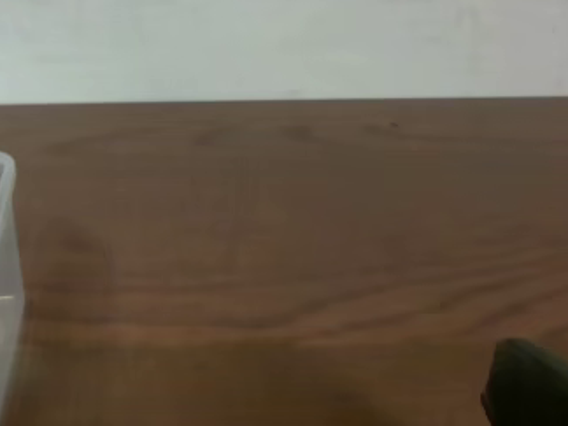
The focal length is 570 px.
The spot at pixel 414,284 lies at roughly 38.3 cm from the camera.
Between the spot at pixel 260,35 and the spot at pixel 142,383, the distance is 39.3 cm.
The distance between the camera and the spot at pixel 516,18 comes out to 60.7 cm.
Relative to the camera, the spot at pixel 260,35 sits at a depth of 57.9 cm.
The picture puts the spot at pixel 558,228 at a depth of 44.5 cm.
